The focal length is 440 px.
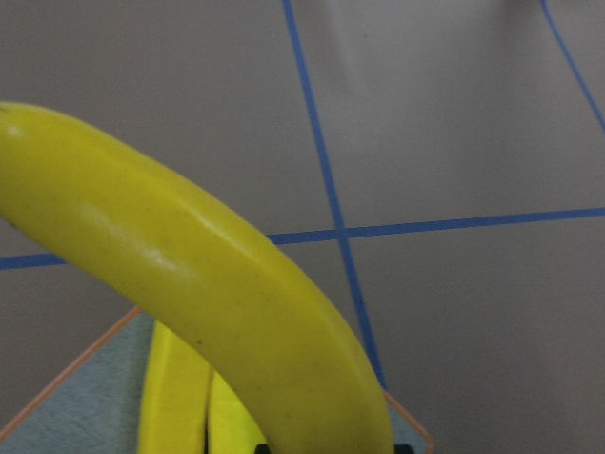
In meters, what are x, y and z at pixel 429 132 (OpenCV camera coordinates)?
(0.131, -0.098, 0.457)

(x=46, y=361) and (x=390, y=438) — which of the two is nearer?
(x=390, y=438)

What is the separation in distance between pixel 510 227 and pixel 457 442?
204 mm

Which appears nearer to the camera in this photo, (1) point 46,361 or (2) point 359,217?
(1) point 46,361

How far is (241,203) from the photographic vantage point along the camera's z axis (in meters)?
0.40

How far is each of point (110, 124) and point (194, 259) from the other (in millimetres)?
361

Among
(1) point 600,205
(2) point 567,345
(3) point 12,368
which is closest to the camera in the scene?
(3) point 12,368

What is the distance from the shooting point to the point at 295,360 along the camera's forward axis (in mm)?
104

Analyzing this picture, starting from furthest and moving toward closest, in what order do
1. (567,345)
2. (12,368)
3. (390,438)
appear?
(567,345), (12,368), (390,438)

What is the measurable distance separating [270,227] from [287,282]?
0.949 ft

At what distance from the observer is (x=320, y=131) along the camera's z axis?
1.440ft

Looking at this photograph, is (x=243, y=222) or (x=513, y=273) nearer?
(x=243, y=222)

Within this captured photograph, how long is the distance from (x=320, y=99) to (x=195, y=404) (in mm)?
352

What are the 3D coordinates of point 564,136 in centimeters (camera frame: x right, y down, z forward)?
(28.6, -9.8, 48.1)

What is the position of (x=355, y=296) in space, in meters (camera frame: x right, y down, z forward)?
(0.046, 0.060, 0.384)

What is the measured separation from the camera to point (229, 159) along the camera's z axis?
1.356 ft

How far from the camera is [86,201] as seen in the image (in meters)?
0.10

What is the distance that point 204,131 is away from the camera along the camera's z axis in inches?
16.54

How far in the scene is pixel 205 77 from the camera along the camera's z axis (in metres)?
0.44

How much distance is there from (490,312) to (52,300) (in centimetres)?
36.9

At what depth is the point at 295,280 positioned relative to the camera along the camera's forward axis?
0.11m

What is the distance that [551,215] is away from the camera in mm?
442

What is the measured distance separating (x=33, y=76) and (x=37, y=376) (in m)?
0.27
